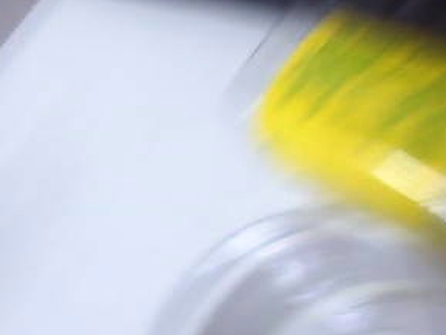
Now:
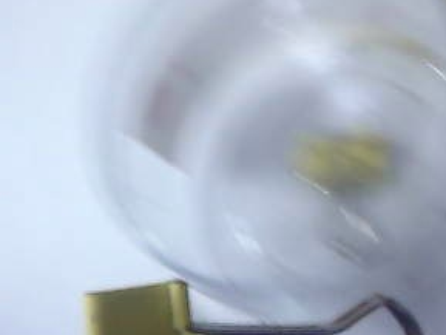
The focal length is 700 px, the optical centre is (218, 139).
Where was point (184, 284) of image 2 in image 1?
out of view
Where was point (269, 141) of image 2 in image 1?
out of view
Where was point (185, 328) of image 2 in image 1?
out of view
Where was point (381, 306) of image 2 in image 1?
out of view
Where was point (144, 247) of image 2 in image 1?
out of view
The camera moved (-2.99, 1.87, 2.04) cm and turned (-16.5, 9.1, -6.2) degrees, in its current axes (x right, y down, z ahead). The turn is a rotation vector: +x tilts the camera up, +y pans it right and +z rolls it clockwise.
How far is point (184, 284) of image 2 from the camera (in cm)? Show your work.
Match in image 1: out of view, so can't triangulate
Depth by eye ~ 11.0 cm
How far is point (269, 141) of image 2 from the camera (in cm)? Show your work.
Match in image 1: out of view, so can't triangulate
Depth by eye ~ 23.8 cm
